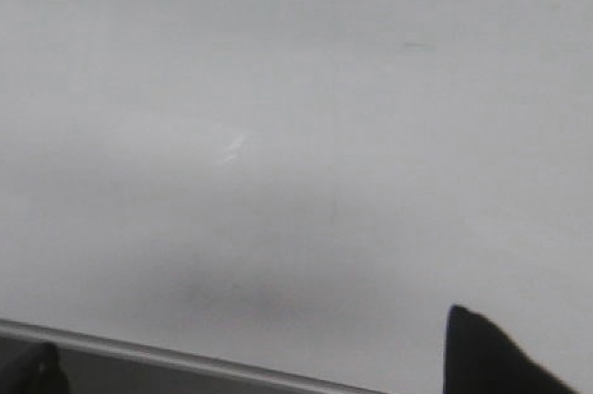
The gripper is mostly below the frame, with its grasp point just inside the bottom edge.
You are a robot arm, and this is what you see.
The estimated depth of the whiteboard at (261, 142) from the camera is 30.8 cm.
